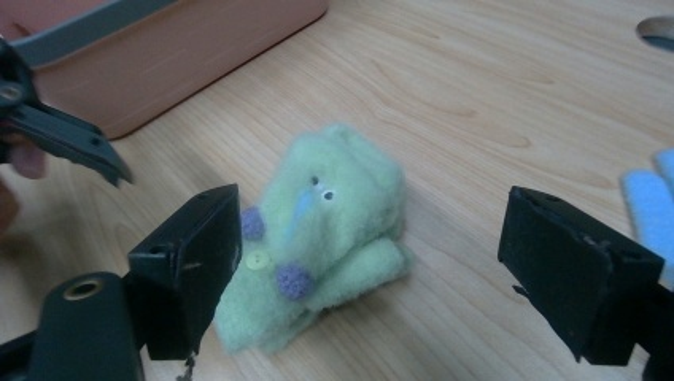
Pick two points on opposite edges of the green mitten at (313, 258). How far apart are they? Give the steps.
Physical size ≈ 6.8 cm
Edges: (269, 185), (339, 302)
Size in pixels = √((339 - 269)² + (302 - 185)²) = 136 px
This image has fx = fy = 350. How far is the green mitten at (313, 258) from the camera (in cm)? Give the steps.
Depth = focal length · physical size / size in pixels = 350 · 6.8 / 136 = 17.5 cm
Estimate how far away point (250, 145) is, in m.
0.250
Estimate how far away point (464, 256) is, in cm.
18.6
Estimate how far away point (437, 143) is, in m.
0.231
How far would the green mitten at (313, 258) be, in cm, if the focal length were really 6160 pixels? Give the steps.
Depth = focal length · physical size / size in pixels = 6160 · 6.8 / 136 = 308.0 cm
